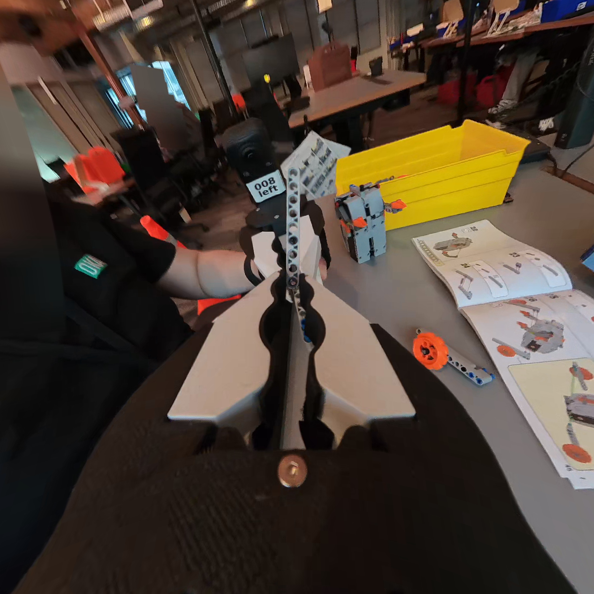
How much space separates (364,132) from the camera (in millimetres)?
3388

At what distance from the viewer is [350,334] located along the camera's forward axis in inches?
3.55

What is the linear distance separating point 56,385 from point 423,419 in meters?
0.310

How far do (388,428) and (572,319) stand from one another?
33.7cm

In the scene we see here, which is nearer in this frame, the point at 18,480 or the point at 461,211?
the point at 18,480

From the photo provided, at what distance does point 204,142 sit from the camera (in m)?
2.979

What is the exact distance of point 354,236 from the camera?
412 millimetres

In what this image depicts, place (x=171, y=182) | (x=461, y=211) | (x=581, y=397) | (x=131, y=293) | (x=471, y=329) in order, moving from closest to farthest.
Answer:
(x=581, y=397), (x=471, y=329), (x=131, y=293), (x=461, y=211), (x=171, y=182)

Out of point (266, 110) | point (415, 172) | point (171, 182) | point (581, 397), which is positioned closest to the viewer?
point (581, 397)

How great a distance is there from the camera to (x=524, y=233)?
15.18 inches

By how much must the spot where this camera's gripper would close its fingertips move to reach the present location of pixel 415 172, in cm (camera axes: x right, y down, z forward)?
(28.5, -28.5, 44.1)

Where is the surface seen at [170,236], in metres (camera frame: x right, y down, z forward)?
(-0.594, -0.282, 1.168)

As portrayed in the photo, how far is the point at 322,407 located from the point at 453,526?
0.117 ft

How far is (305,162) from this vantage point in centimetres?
152.0

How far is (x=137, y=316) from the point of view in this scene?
1.060 feet

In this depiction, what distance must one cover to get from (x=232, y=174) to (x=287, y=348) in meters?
4.703

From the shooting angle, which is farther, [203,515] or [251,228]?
[251,228]

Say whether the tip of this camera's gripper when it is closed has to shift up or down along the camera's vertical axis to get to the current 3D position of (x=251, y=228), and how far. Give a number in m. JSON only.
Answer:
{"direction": "up", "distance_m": 0.063}

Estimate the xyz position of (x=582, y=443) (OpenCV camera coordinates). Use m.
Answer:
(0.228, 0.117, 0.199)

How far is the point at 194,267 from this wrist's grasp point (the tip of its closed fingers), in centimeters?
37.3

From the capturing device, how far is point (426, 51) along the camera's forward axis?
164.19 inches

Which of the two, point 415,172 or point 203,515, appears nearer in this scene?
point 203,515

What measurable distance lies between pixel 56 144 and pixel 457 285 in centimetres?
732.5

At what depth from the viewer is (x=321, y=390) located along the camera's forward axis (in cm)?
7.1

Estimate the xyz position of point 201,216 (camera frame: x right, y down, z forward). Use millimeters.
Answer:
(-1228, -1036, 3217)

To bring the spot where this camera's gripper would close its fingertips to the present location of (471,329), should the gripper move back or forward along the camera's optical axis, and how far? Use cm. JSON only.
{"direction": "forward", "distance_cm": 14.5}

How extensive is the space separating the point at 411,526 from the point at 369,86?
6.756 ft
